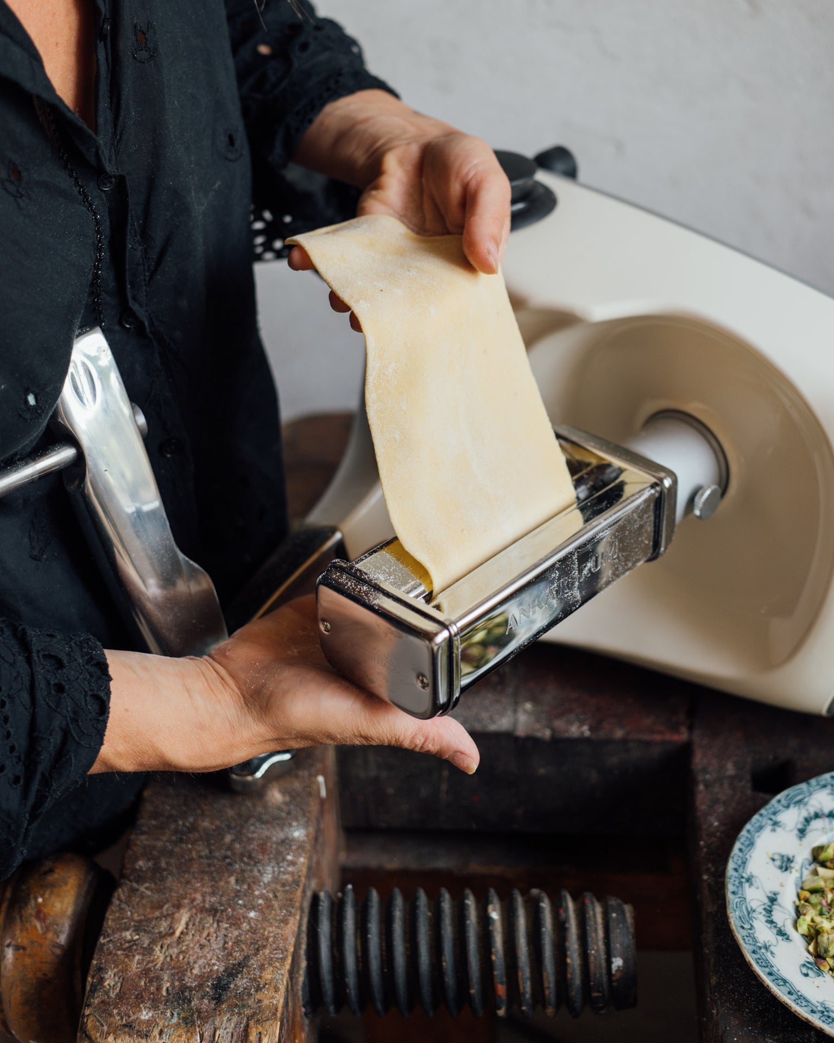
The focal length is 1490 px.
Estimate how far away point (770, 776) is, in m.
1.06
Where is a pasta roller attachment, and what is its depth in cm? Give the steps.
Location: (520, 575)
Opposite edges: (342, 672), (720, 450)
Size in pixels = sqrt((720 - 342)^2 + (672 - 450)^2) = 438 px
True size ≈ 23.9 cm
Depth = focal length * true size / size in pixels = 1490 * 23.9 / 438 = 81.3 cm
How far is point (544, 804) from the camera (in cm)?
112.6
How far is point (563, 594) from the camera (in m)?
0.84
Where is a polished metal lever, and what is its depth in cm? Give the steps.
Location: (131, 510)
Opposite edges: (75, 341), (184, 654)
Size in pixels = sqrt((184 - 75)^2 + (654 - 341)^2) = 331 px
True size ≈ 19.4 cm
Depth = focal length * true size / size in pixels = 1490 * 19.4 / 331 = 87.3 cm
